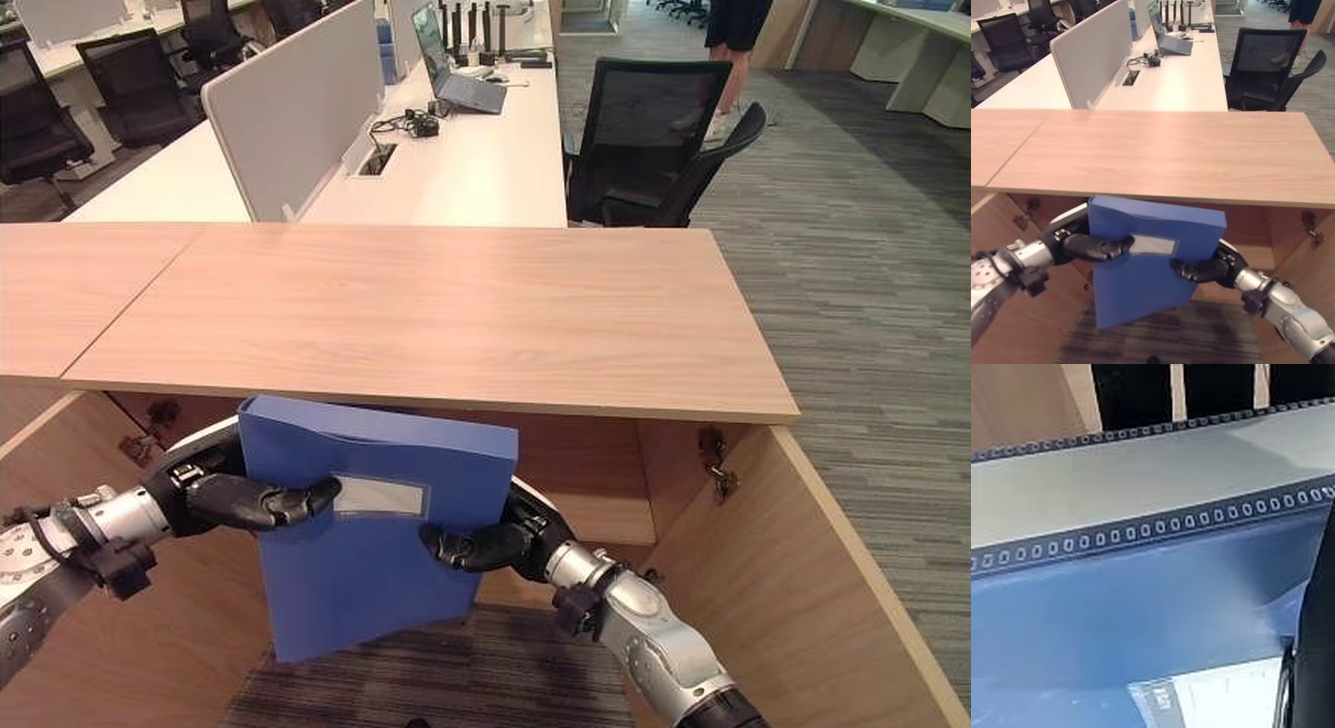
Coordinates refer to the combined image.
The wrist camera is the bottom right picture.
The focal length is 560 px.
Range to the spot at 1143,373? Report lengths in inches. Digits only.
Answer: 4.6
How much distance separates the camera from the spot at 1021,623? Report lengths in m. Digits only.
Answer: 0.116
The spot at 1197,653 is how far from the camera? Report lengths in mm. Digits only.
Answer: 114
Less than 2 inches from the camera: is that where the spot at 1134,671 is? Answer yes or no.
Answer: No
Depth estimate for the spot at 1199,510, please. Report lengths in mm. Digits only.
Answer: 99
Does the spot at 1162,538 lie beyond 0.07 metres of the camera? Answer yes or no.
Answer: Yes
